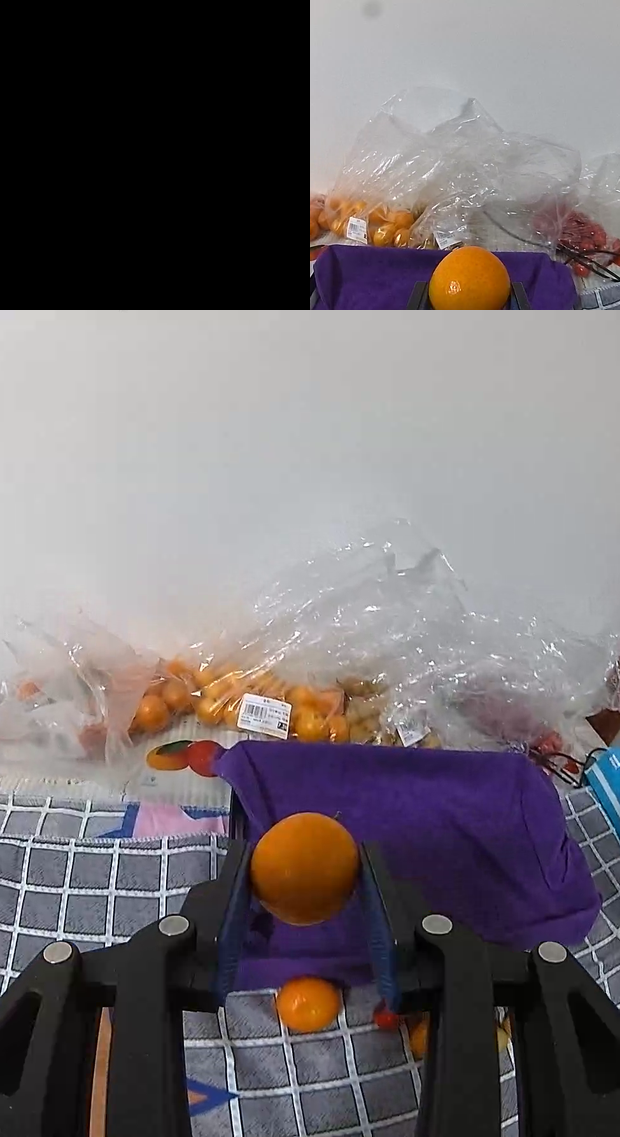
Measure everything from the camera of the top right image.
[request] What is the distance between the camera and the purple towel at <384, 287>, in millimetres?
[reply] 332
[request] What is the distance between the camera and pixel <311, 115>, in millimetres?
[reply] 463
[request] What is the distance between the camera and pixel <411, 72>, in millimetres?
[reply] 428
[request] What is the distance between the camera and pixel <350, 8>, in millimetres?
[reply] 385
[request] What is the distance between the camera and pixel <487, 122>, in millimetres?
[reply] 426
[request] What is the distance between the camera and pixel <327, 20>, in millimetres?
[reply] 393
